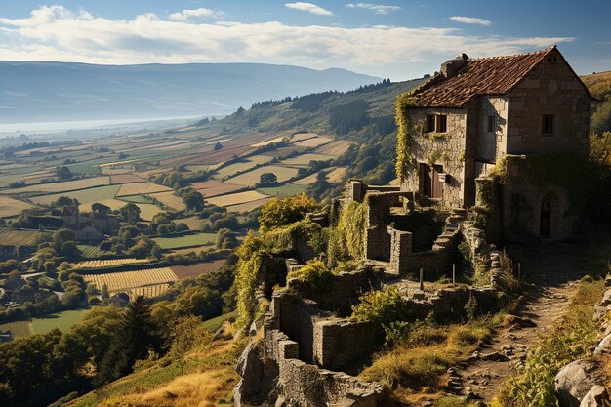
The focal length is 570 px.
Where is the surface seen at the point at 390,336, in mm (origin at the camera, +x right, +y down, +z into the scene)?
(2653, 4124, 17688)

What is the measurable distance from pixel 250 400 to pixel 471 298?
8625 mm

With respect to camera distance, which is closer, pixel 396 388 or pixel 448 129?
pixel 396 388

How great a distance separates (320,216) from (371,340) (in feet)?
52.4

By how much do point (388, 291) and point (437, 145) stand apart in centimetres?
1304

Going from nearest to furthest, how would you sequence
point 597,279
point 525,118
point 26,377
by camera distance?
point 597,279 → point 525,118 → point 26,377

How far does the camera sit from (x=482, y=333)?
16.9 meters

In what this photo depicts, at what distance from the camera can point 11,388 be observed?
187 feet

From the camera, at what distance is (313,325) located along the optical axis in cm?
1925

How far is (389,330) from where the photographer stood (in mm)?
17953

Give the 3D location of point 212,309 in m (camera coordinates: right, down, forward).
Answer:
(-12.73, 14.53, 77.75)

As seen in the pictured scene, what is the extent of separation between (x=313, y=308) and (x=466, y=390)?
283 inches

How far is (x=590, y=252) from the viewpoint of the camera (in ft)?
77.0

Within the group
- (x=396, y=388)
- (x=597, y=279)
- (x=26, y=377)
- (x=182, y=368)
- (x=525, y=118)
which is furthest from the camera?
(x=26, y=377)

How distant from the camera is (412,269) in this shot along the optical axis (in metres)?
23.5

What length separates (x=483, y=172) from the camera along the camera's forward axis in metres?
27.1

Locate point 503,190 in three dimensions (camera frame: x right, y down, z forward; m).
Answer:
(8.94, -0.57, 25.75)

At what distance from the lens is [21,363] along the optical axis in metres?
60.4

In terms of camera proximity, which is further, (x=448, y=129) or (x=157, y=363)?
(x=157, y=363)

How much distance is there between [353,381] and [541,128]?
56.3ft

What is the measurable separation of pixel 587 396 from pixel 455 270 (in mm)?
14209

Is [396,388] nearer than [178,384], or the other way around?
[396,388]

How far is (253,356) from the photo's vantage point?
2105 centimetres
